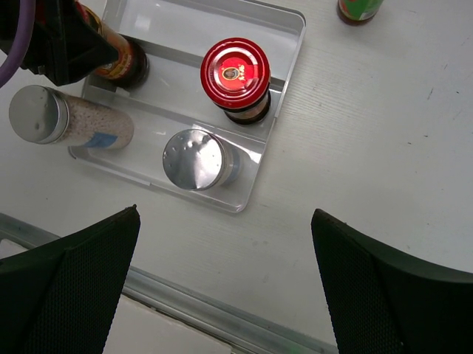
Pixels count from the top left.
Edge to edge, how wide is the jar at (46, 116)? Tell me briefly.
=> Probably around 5.3 cm.
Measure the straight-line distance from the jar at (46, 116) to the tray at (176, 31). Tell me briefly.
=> I'd say 22.4 cm.
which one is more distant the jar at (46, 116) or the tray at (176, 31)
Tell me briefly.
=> the tray
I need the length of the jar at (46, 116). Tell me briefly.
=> Roughly 15.5 cm at its longest.
